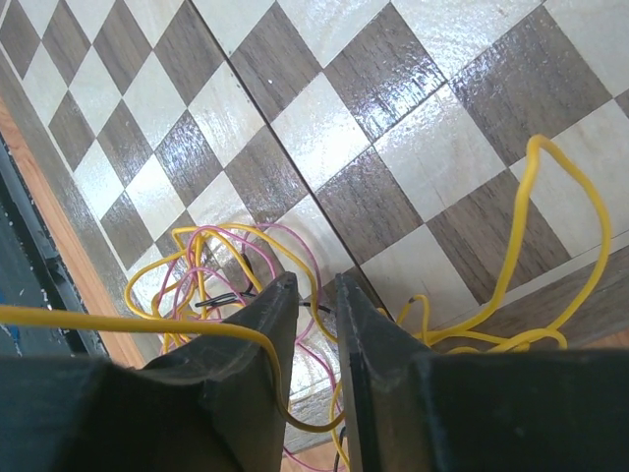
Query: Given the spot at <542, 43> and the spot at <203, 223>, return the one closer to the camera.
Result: The spot at <542, 43>
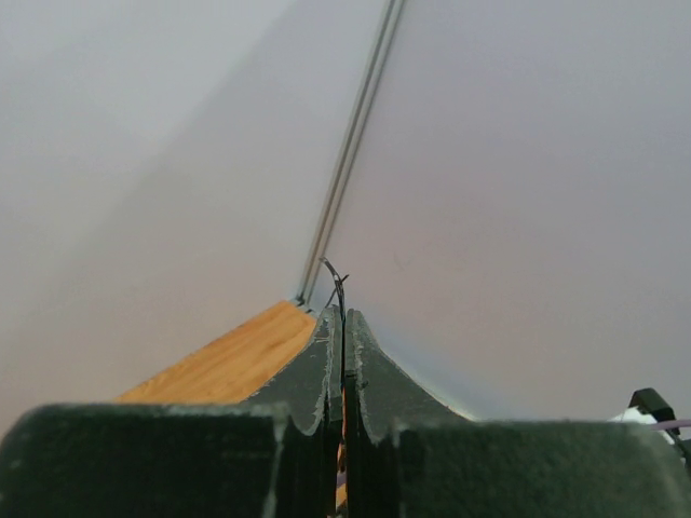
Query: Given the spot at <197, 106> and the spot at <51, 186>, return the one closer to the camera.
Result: The spot at <51, 186>
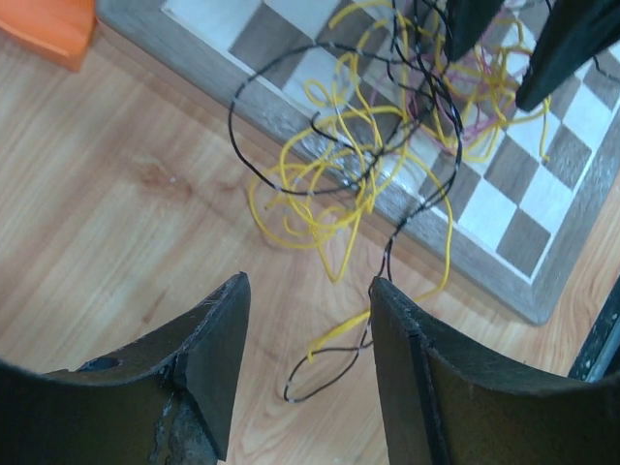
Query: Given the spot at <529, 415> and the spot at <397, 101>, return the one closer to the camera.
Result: The spot at <529, 415>
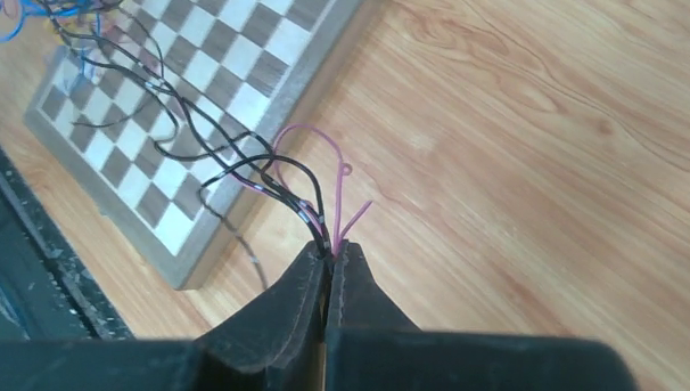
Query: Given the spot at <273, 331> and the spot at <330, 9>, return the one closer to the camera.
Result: The spot at <273, 331>
